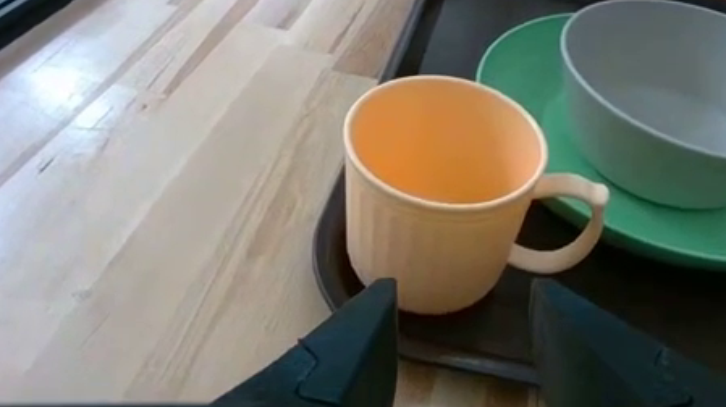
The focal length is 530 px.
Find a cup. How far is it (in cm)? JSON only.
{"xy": [447, 180], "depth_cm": 27.9}
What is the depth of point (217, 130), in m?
0.348
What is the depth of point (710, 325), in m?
0.279
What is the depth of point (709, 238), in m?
0.308
